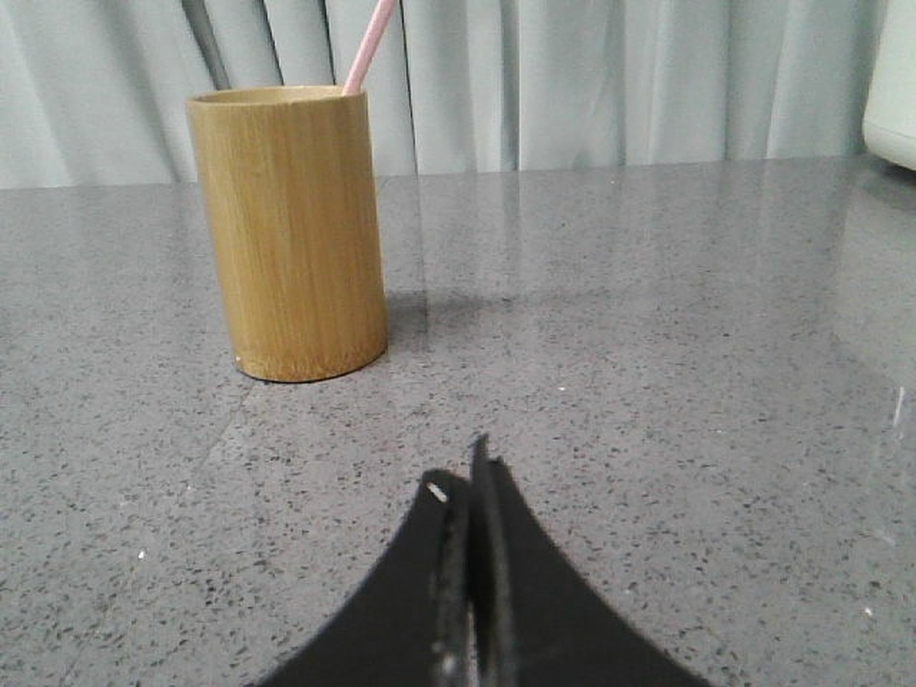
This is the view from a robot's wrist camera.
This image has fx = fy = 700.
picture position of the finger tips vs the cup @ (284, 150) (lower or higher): lower
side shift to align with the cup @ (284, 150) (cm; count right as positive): -7.6
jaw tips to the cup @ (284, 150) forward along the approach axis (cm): 20.7
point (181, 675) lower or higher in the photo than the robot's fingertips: lower
